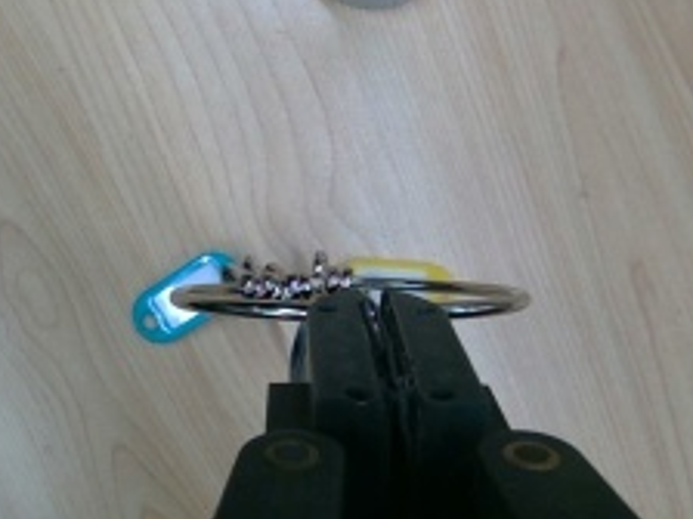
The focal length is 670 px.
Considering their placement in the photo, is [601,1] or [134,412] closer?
[134,412]

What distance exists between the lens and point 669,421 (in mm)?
287

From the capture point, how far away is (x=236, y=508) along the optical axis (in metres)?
0.061

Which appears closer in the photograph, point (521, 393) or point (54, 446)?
point (54, 446)

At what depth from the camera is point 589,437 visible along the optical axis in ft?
0.927

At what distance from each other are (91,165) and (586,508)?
0.760 feet

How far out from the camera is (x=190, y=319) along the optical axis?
25.2 cm

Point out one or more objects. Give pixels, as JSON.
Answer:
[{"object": "glossy blue plastic tag", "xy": [171, 307]}, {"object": "thin metal key ring", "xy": [462, 301]}, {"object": "yellow tag", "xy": [400, 267]}]

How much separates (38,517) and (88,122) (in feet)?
0.508

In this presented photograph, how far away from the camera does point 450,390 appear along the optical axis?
8.0 cm

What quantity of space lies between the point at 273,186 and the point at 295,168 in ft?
0.036

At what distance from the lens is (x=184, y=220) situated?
258mm

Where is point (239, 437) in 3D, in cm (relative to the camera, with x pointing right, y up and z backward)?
(-4.3, -7.1, -26.2)

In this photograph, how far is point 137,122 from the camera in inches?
10.02

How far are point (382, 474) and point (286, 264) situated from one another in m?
0.190

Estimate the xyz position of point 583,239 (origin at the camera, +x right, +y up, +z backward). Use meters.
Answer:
(0.096, 0.008, -0.279)

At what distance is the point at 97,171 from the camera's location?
25.2 cm
